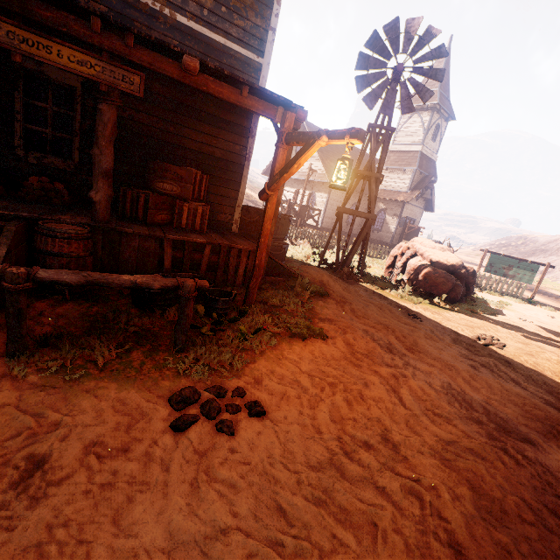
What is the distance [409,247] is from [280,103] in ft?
29.6

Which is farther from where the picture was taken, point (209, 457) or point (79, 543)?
point (209, 457)

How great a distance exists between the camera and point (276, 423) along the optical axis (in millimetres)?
2688

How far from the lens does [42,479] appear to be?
1.76m

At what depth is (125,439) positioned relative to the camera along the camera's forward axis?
7.10 ft

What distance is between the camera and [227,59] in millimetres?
6234

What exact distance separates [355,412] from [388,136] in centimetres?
974

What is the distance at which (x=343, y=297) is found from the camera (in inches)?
296

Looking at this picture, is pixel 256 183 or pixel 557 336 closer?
pixel 557 336

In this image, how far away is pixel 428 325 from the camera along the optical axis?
7.01m

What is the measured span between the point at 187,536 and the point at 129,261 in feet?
14.2

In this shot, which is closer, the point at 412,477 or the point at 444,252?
the point at 412,477

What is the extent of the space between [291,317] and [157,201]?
3506 millimetres

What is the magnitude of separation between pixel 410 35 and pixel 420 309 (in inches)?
337

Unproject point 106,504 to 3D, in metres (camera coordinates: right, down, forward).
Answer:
(-1.08, 1.40, 1.74)

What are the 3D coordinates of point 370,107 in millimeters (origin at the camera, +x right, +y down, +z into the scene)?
(3063, -5844, 9469)

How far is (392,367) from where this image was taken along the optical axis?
4.43 meters

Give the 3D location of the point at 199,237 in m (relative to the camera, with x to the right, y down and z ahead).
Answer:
(-1.58, -0.83, 5.48)

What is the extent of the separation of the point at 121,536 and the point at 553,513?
11.4ft

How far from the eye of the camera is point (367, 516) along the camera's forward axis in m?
2.04

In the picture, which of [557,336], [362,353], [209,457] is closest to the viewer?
[209,457]

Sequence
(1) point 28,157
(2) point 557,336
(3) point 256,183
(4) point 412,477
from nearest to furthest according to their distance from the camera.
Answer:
(4) point 412,477 < (1) point 28,157 < (2) point 557,336 < (3) point 256,183

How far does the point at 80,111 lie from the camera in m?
5.38
